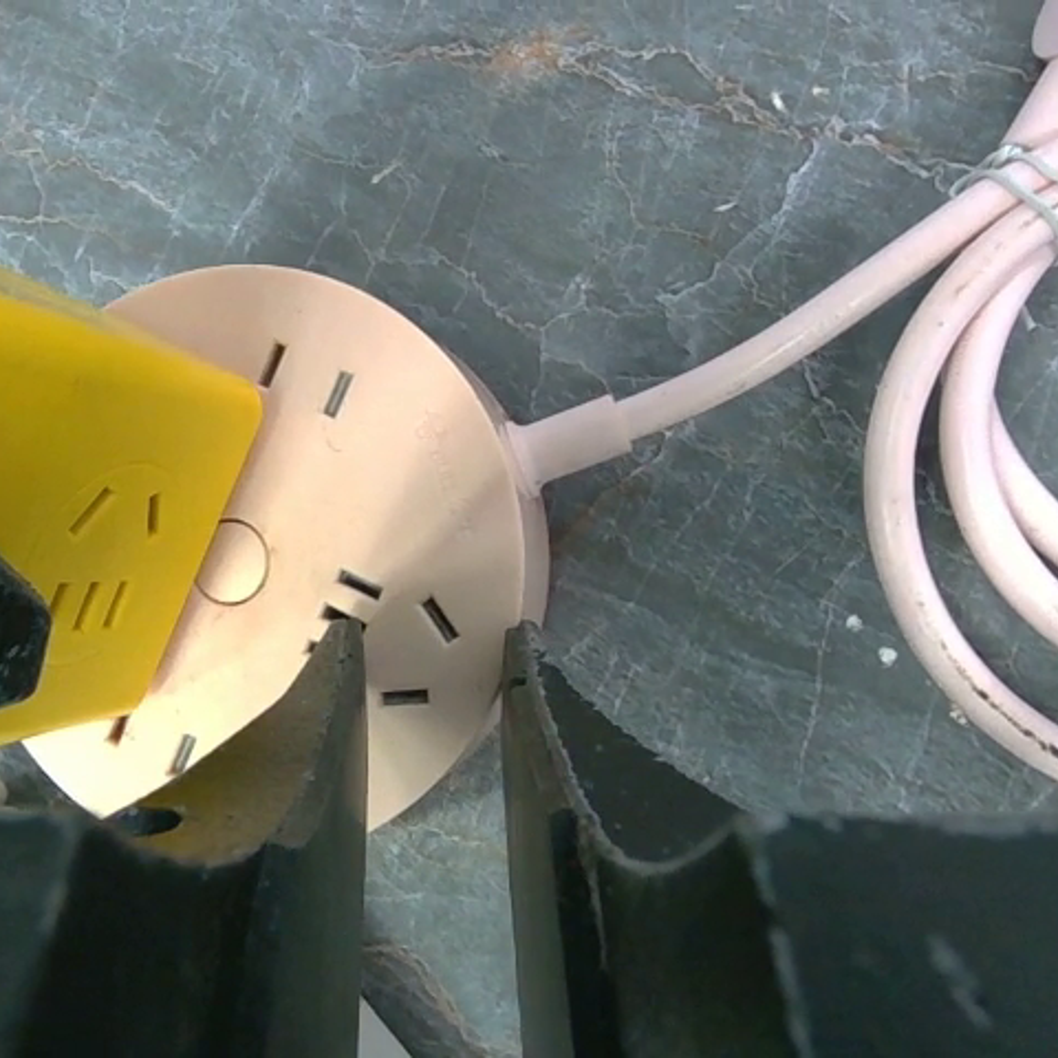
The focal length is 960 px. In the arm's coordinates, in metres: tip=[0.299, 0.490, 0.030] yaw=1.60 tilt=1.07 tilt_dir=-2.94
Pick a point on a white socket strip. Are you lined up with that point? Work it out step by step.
White socket strip: pixel (382, 530)
Where the gripper would land if it went straight down: (441, 639)
Error right in the image ~ -0.008 m
Error up in the image ~ 0.017 m
Image right, in the arm's axes = (cos(yaw), sin(yaw)) = (cos(1.60), sin(1.60)) = (-0.029, 1.000)
Image up, in the arm's axes = (-sin(yaw), cos(yaw)) = (-1.000, -0.029)
Move = error right * image right + error up * image up = -0.008 * (-0.029, 1.000) + 0.017 * (-1.000, -0.029) = (-0.017, -0.008) m
Goal = tip + move = (0.299, 0.490) + (-0.017, -0.008) = (0.282, 0.482) m
Length of the move = sqrt((-0.017)**2 + (-0.008)**2) = 0.019 m
Lined up (within 0.02 m)? 0.019 < 0.02, so yes
